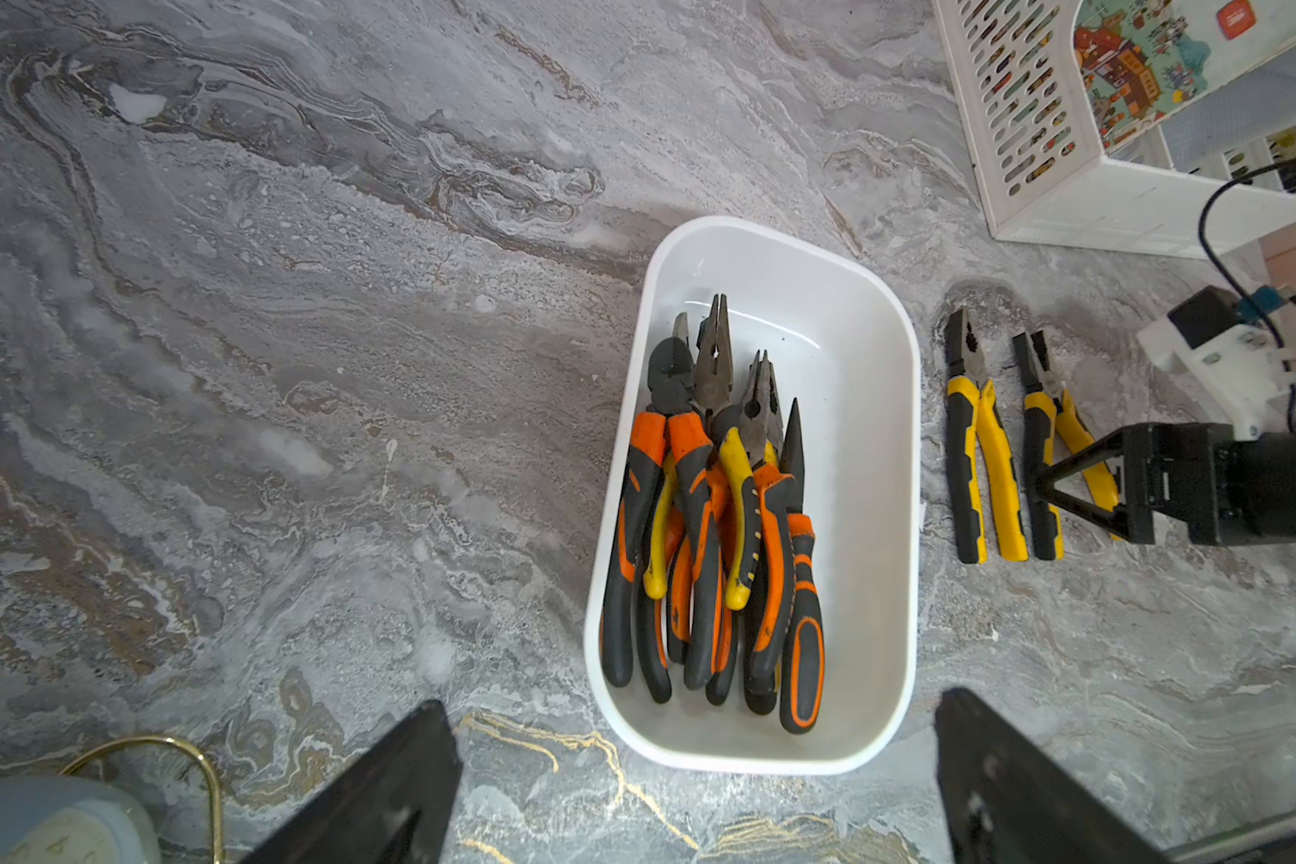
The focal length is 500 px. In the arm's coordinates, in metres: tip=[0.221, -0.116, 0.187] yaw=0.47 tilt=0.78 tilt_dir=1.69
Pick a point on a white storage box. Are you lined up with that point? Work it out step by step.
White storage box: at (880, 514)
Going straight down, the gripper lands at: (601, 636)
Gap right in the picture ≈ 0.152 m
Gap up in the picture ≈ 0.052 m
Picture right, in the arm's axes = (cos(yaw), sin(yaw)) = (cos(0.47), sin(0.47)) = (0.892, 0.453)
Picture up, in the arm's axes = (-sin(yaw), cos(yaw)) = (-0.453, 0.892)
Move = gap right · picture right + gap up · picture up = 0.152 · (0.892, 0.453) + 0.052 · (-0.453, 0.892) = (0.112, 0.115) m
Goal = tip + move = (0.221, -0.116) + (0.112, 0.115) = (0.333, -0.001) m
Length of the move = √(0.112² + 0.115²) = 0.161 m
Lined up (within 0.02 m)? 0.161 ≥ 0.02, so no
